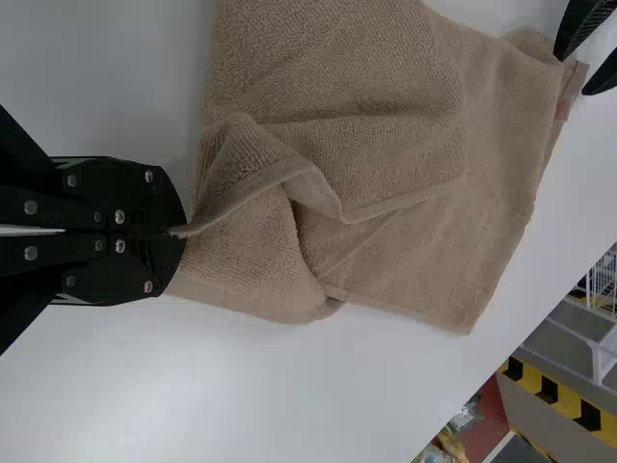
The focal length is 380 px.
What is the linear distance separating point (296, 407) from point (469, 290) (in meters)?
0.226

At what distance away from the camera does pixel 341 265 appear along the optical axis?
31.6 centimetres

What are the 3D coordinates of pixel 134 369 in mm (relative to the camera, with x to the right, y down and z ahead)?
(-120, 95, 254)

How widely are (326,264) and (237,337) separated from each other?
0.088 m

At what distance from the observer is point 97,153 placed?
0.222 metres

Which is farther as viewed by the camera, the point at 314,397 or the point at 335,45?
the point at 314,397

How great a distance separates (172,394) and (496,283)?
36.3 cm

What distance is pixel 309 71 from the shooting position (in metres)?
0.262

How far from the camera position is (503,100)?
0.375m

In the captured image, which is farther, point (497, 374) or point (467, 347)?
point (497, 374)

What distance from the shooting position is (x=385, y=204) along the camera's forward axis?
11.80 inches

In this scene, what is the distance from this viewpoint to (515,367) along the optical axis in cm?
209.9

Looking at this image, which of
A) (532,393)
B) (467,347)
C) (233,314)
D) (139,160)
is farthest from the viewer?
(532,393)

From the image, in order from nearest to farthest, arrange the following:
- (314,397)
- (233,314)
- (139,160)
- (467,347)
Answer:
(139,160)
(233,314)
(314,397)
(467,347)

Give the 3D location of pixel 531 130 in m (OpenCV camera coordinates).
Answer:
(0.228, -0.103, 0.393)

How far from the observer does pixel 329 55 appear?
265mm

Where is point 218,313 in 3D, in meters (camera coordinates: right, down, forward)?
(-0.069, 0.062, 0.276)

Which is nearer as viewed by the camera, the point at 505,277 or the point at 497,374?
the point at 505,277

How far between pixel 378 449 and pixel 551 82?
16.94 inches

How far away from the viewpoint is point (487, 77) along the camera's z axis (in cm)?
35.0

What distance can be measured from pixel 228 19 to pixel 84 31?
0.267 feet

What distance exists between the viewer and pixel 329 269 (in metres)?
0.305

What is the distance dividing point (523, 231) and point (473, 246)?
74 millimetres
